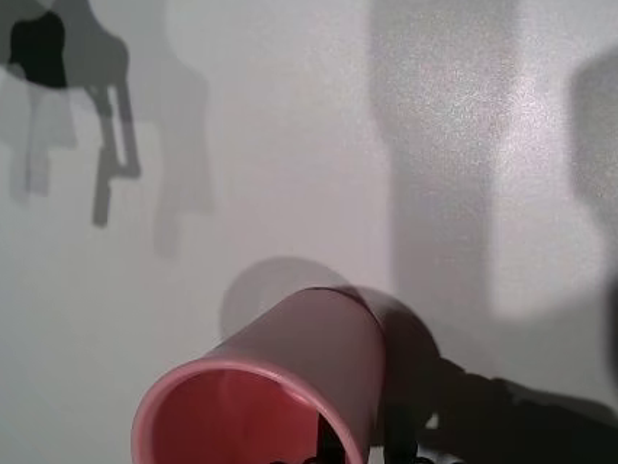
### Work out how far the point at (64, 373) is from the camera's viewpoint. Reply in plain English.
Looks like 29.2 cm.

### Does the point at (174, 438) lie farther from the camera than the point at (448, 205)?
No

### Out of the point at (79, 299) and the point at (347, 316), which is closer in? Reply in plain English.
The point at (347, 316) is nearer.

